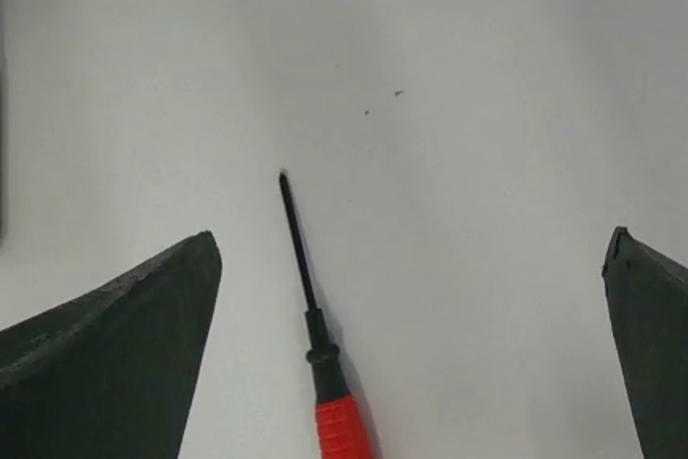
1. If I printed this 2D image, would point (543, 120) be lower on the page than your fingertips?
No.
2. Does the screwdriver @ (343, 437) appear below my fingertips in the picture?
Yes.
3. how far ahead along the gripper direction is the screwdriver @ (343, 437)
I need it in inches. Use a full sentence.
The approach-axis offset between the TCP and the screwdriver @ (343, 437) is 0.7 inches.
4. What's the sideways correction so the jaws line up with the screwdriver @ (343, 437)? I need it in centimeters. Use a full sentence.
I need to move sideways to line up with the screwdriver @ (343, 437), and the move is 3.1 centimeters left.
